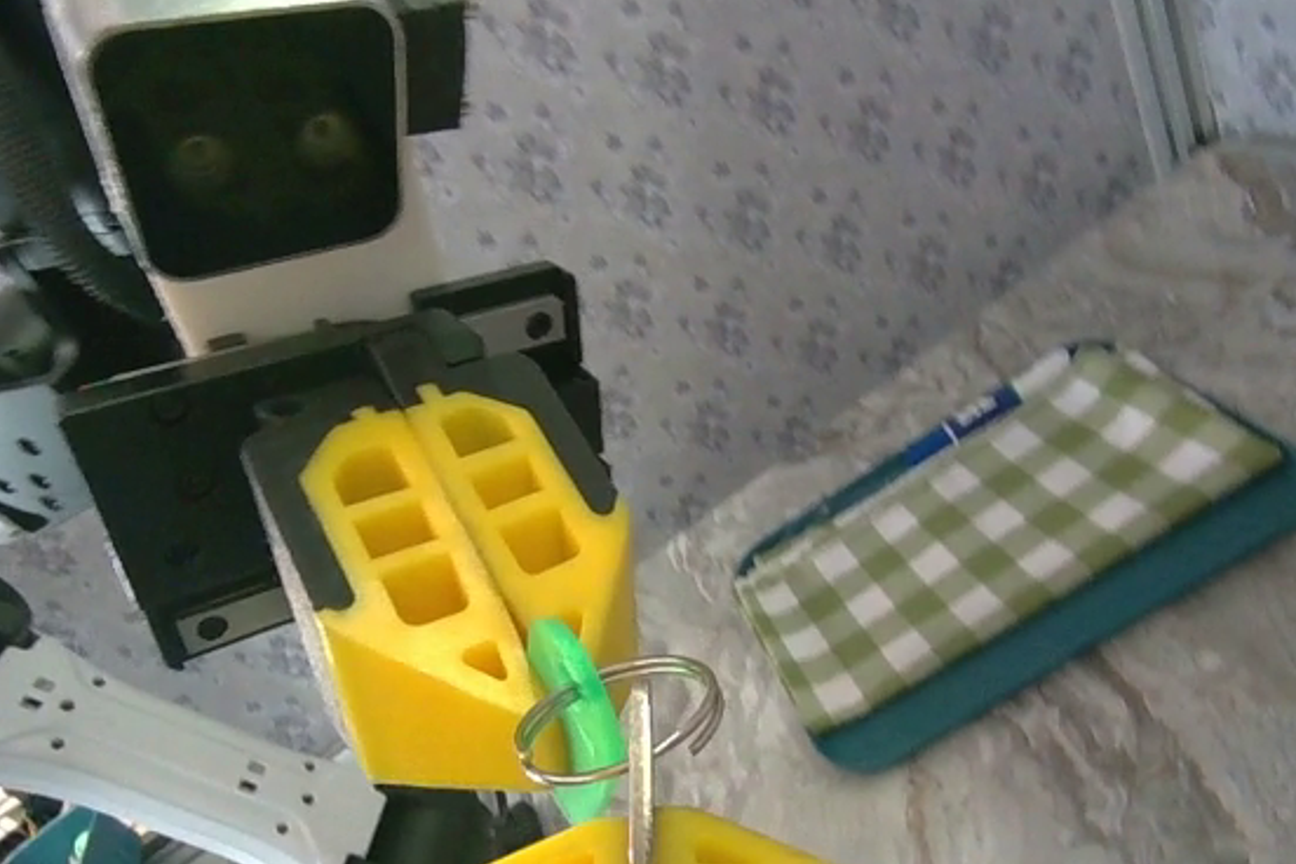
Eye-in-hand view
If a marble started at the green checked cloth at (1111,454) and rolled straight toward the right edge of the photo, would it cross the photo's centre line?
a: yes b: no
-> b: no
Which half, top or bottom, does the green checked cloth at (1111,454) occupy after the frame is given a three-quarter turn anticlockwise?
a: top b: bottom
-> b: bottom
